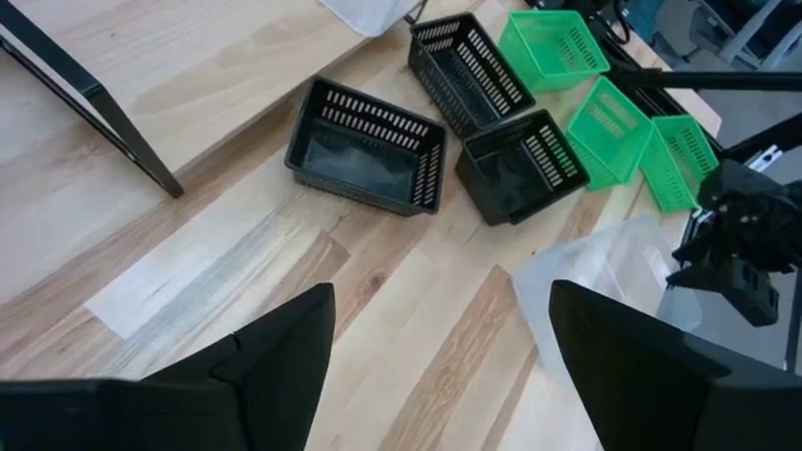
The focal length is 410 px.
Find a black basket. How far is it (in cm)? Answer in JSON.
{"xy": [365, 143], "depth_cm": 47.4}
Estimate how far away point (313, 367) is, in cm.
8.9
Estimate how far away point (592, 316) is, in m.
0.085
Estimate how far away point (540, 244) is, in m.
0.521
